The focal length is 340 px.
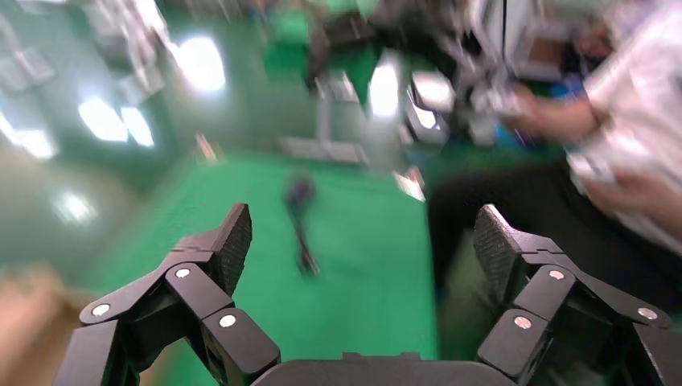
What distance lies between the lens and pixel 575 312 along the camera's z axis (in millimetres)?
99

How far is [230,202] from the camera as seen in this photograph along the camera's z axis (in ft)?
2.111

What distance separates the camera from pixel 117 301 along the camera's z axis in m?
0.095

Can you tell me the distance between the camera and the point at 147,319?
0.096m

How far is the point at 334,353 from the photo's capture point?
0.469 meters

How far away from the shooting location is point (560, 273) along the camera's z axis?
0.103m

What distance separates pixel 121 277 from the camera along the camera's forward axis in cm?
52.6

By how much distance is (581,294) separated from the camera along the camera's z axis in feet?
0.337

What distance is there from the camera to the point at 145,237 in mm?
579
